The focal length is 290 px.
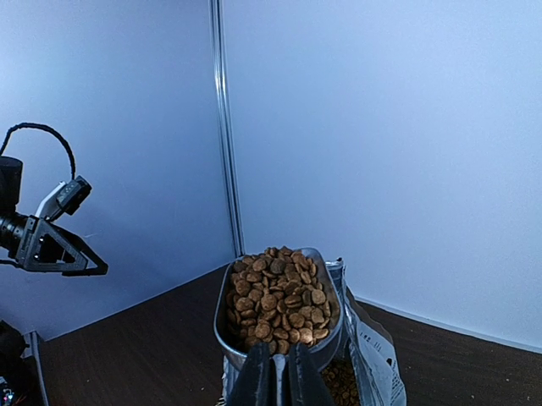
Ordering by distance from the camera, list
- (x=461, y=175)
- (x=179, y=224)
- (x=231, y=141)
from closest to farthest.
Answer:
(x=461, y=175), (x=179, y=224), (x=231, y=141)

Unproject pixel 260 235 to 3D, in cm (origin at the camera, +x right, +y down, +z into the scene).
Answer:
(-4.8, 11.1, 92.4)

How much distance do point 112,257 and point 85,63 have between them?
0.516 m

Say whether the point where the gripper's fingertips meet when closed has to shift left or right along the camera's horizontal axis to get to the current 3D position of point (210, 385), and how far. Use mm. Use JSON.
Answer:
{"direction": "left", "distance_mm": 119}

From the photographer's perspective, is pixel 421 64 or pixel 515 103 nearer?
pixel 515 103

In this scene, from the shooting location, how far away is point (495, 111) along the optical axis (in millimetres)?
395

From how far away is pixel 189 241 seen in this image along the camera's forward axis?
867mm

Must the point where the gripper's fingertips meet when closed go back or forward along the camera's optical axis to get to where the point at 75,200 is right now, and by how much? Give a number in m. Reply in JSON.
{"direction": "forward", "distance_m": 0.243}

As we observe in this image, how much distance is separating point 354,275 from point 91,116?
77.8cm

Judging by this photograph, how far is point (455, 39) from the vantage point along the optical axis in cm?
40.9

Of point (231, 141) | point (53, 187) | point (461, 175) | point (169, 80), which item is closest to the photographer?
point (461, 175)

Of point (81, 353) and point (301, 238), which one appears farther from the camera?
point (301, 238)

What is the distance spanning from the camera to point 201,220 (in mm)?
892

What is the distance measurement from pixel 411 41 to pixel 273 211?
590mm

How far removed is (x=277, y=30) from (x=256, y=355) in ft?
2.607

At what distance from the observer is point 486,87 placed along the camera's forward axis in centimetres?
39.6

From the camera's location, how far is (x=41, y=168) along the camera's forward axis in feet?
1.708

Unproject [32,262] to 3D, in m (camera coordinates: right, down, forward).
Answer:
(-0.283, 0.072, 0.247)

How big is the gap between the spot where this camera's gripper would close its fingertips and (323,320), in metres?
0.034

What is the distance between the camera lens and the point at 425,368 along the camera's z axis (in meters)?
0.421

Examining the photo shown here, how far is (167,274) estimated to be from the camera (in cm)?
81.7

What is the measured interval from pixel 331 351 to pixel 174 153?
77.7 centimetres

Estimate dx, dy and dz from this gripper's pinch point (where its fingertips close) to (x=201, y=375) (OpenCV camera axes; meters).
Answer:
(-0.142, 0.276, 0.371)

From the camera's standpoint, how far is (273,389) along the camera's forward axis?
0.225ft

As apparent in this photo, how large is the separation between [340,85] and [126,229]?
0.661m

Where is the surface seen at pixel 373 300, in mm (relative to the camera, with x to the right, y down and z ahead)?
(246, 248, 660)

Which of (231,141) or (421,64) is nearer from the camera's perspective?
(421,64)
